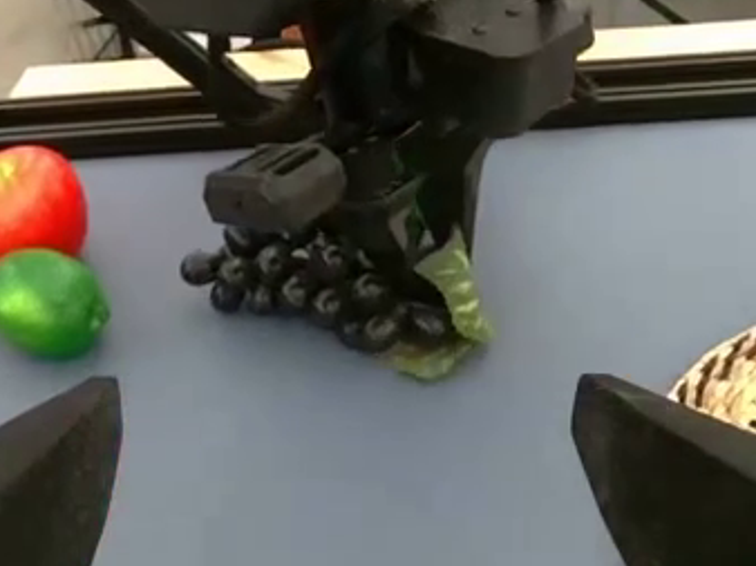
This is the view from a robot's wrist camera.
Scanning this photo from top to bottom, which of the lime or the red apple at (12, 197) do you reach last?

the lime

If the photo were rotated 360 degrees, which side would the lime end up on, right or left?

left

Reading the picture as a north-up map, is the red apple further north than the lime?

yes

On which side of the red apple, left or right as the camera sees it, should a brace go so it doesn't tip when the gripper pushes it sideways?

left

